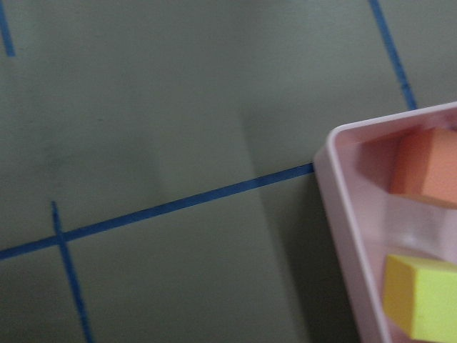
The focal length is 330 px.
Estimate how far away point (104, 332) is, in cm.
34.2
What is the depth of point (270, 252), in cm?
34.1
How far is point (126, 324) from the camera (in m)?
0.342
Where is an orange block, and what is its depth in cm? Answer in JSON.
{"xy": [424, 178], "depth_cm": 30.8}
